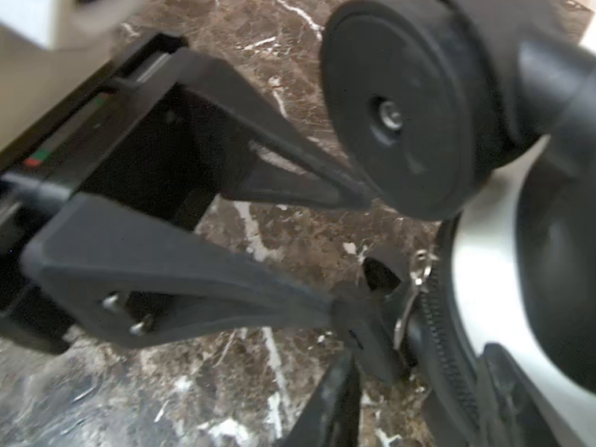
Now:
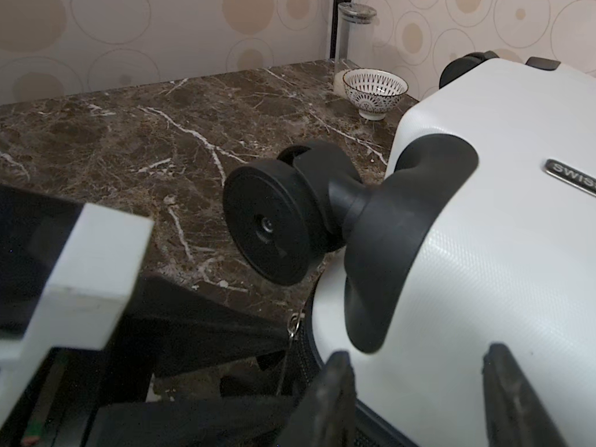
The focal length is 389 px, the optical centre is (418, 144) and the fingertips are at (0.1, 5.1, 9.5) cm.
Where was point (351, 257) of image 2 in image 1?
[588, 205]
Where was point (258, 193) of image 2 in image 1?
[379, 52]
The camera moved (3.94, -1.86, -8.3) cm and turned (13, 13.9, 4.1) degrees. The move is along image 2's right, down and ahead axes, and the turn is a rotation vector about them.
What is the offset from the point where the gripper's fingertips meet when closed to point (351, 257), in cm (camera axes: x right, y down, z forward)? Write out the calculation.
In image 1: (588, 205)
Lens distortion: small
Without the rotation = (588, 205) rotated by (-13, -13.9, -4.1) degrees = (498, 283)
Parallax in x = 498 − 351 = 147 px
Pixels from centre = 498 − 418 = 80 px
Depth = (focal length × move right − pixels from centre × move ahead) ÷ parallax = (389 × 3.94 − 80 × (-8.3)) ÷ 147 = (1532.66 − (-664)) ÷ 147 = 2196.66 ÷ 147 = 14.9 cm
Right of the camera ≈ -2.6 cm
Down from the camera ≈ 4.0 cm
Offset = (right, down, depth) − fingertips = (-2.6, 4.0, 14.9) − (0.1, 5.1, 9.5) = (-2.7, -1.1, 5.4) cm
Between the fingers? no
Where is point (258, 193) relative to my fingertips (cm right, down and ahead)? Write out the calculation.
In image 1: (379, 52)
Lens distortion: small, but non-square pixels can throw off triangulation
Depth ≈ 17.2 cm
Right of the camera ≈ -7.0 cm
Down from the camera ≈ 2.0 cm
Offset = (right, down, depth) − fingertips = (-7.0, 2.0, 17.2) − (0.1, 5.1, 9.5) = (-7.1, -3.1, 7.7) cm
Between the fingers? no
